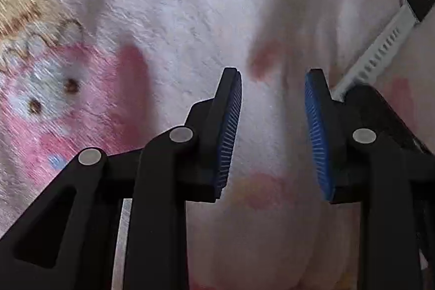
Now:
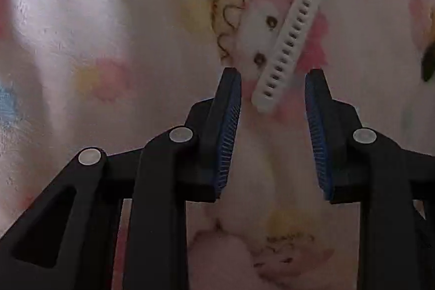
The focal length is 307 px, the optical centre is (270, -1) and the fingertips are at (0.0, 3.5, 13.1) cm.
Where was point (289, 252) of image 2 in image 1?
out of view
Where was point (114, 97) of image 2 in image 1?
[267, 205]
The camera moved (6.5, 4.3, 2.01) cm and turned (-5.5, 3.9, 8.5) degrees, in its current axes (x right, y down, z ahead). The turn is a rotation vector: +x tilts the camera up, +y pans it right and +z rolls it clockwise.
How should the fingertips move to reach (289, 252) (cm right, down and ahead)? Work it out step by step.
In image 1: out of view, so can't triangulate
Depth by eye ≈ 14.3 cm
Right of the camera ≈ 1.2 cm
Down from the camera ≈ 15.9 cm
Offset = (right, down, depth) − fingertips = (1.2, 15.9, 14.3) − (0.0, 3.5, 13.1) = (1.2, 12.4, 1.2) cm
Between the fingers? no
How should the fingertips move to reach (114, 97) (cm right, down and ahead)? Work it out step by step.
In image 1: (267, 205)
Lens distortion: too large to triangulate
Depth by eye ≈ 11.4 cm
Right of the camera ≈ -6.7 cm
Down from the camera ≈ 4.2 cm
Offset = (right, down, depth) − fingertips = (-6.7, 4.2, 11.4) − (0.0, 3.5, 13.1) = (-6.7, 0.7, -1.7) cm
Between the fingers? no
